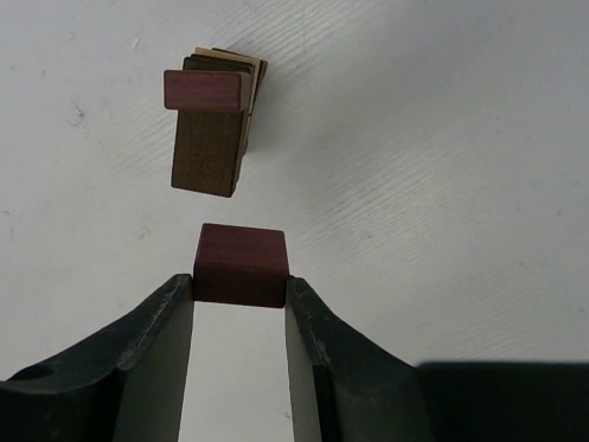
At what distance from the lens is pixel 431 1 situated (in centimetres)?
27.0

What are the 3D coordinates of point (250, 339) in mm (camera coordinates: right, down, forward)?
(-33, 89, 342)

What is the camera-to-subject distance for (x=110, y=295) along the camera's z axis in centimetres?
33.5

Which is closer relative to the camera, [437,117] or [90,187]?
[437,117]

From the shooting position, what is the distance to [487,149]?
0.967ft

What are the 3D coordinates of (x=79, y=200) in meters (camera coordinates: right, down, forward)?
(-0.150, -0.014, 0.313)

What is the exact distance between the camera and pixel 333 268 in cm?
32.2

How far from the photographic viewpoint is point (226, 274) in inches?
5.63

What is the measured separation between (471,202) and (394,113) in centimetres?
7.6

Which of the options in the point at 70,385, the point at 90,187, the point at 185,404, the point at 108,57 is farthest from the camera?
the point at 185,404

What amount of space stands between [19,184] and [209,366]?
19.3cm

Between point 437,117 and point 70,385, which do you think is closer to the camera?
point 70,385

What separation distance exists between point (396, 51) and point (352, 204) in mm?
96

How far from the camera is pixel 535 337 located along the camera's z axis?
0.333 meters

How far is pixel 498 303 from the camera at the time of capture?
12.83 inches

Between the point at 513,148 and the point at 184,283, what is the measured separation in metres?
0.239

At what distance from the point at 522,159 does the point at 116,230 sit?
0.885 feet

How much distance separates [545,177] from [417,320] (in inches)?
4.87

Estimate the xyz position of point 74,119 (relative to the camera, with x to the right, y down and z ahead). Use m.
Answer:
(-0.146, -0.067, 0.296)

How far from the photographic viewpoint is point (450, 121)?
0.952 feet

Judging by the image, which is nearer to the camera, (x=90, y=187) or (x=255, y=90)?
(x=255, y=90)

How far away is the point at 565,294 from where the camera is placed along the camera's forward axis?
0.322 metres

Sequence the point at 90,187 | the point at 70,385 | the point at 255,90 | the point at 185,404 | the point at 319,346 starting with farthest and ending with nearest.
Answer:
the point at 185,404, the point at 90,187, the point at 255,90, the point at 319,346, the point at 70,385
